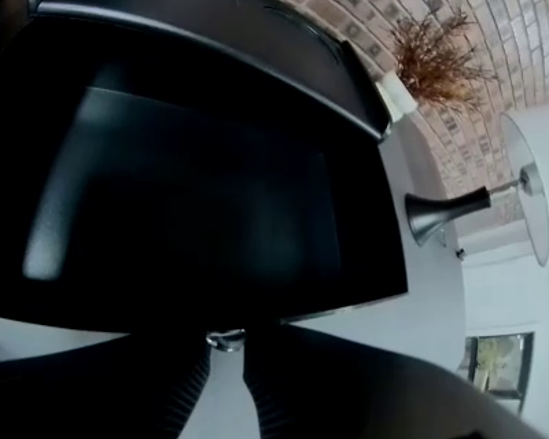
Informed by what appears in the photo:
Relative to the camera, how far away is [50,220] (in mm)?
72

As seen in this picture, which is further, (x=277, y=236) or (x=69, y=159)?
(x=277, y=236)

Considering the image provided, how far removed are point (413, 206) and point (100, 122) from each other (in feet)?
1.438

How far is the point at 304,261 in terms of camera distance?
172 millimetres

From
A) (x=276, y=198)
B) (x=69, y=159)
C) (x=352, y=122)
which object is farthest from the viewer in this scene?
(x=276, y=198)

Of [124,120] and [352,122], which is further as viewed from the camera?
[352,122]

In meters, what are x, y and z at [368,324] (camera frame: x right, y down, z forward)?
(0.104, 0.110, 0.209)

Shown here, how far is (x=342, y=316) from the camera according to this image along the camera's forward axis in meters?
0.187

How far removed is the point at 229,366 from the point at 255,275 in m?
0.063

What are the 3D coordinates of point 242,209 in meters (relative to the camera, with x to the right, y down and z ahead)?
(-0.023, -0.008, 0.150)

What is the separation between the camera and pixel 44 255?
0.067 m

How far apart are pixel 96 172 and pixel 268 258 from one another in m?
0.131

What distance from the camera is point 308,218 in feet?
0.613

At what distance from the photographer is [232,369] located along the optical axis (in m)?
0.114

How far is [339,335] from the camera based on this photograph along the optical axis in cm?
17.9

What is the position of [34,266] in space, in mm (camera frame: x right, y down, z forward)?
(-124, 27, 62)

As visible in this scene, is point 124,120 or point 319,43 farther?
point 319,43

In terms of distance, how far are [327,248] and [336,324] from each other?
6.9cm

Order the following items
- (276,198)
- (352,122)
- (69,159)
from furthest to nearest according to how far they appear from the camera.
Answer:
(276,198), (352,122), (69,159)

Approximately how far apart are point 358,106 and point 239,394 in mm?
223

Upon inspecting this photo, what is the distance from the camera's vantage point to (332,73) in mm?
149

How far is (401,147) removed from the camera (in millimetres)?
456

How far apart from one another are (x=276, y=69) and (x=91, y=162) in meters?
0.128
